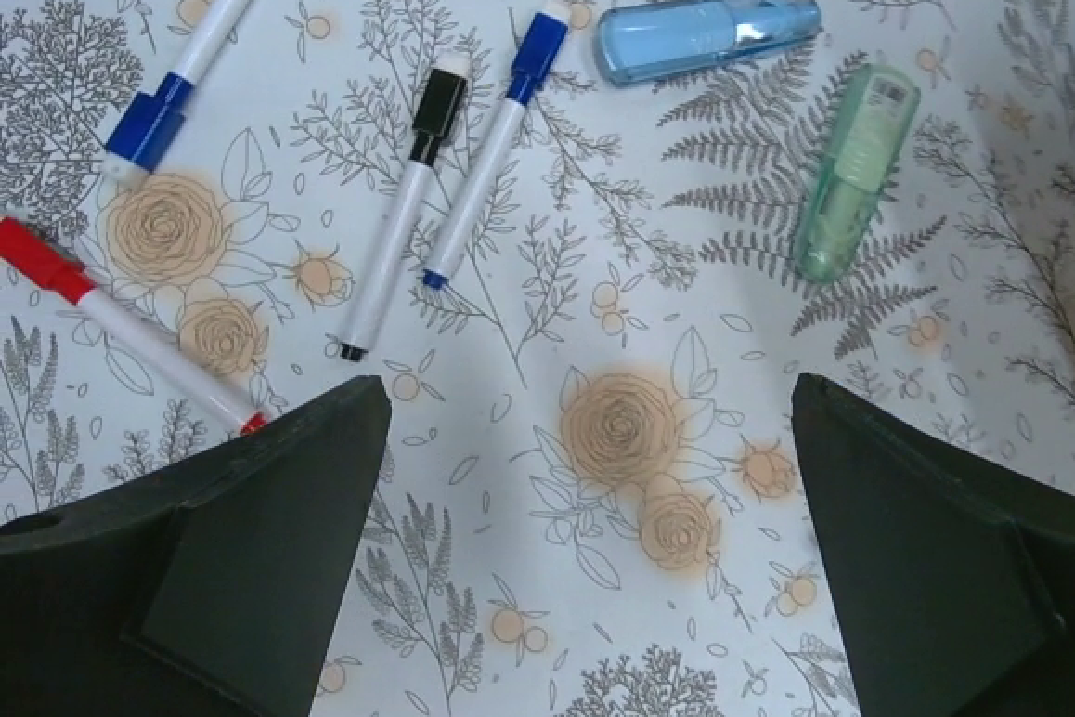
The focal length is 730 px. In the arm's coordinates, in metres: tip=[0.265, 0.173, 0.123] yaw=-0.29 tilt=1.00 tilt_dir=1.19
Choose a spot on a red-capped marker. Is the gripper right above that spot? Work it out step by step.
Red-capped marker: at (51, 272)
Spot straight below the gripper: (549, 390)
Offset right in the picture ≈ -0.160 m
Offset up in the picture ≈ 0.037 m
Picture right, in the arm's axes = (cos(yaw), sin(yaw)) = (cos(-0.29), sin(-0.29)) = (0.958, -0.286)
Picture up, in the arm's axes = (-sin(yaw), cos(yaw)) = (0.286, 0.958)
Move = offset right × picture right + offset up × picture up = -0.160 × (0.958, -0.286) + 0.037 × (0.286, 0.958) = (-0.143, 0.081) m
New position = tip + move = (0.265, 0.173) + (-0.143, 0.081) = (0.122, 0.254) m
Distance to move = √((-0.143)² + 0.081²) = 0.164 m
Lined up (within 0.02 m)? 0.164 ≥ 0.02, so no
